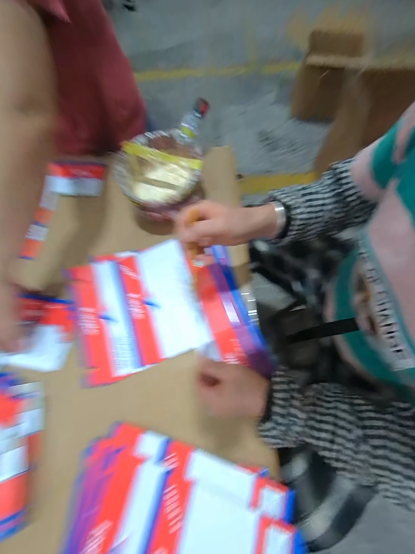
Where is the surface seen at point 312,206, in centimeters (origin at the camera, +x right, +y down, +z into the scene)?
(16.4, -11.1, 33.1)

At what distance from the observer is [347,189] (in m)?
0.31

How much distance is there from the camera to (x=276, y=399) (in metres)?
0.27

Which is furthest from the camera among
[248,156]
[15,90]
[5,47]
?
[248,156]

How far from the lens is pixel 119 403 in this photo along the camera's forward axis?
1.230 ft

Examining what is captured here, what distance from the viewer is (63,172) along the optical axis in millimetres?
564

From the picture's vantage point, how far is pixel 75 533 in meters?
0.30

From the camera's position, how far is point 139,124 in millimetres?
657

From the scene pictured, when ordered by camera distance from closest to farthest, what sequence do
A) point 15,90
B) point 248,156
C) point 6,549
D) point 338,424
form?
point 338,424
point 6,549
point 15,90
point 248,156

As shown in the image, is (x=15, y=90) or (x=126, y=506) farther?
(x=15, y=90)

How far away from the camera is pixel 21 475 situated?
1.076 ft

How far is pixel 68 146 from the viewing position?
0.59m

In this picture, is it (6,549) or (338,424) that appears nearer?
(338,424)

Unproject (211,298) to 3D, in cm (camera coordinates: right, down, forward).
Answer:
(0.8, 4.2, 41.9)

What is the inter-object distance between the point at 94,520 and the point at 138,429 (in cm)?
12.3

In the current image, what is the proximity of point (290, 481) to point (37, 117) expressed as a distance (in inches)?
26.30

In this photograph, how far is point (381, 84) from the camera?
102.7cm

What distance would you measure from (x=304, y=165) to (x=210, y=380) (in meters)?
1.71

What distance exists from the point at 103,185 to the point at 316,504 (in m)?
0.77

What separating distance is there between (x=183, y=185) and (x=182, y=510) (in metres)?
0.61

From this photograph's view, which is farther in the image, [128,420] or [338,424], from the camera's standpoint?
[128,420]

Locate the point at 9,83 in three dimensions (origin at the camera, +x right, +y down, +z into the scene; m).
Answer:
(-0.405, -0.395, 0.431)

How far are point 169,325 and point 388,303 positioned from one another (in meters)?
0.34
